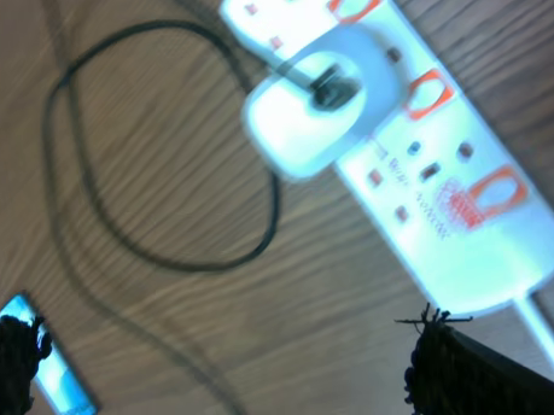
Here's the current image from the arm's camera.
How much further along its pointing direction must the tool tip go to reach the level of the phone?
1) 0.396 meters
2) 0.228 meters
2
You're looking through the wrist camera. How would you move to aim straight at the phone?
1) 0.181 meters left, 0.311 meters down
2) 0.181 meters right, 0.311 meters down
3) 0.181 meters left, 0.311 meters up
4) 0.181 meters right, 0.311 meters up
1
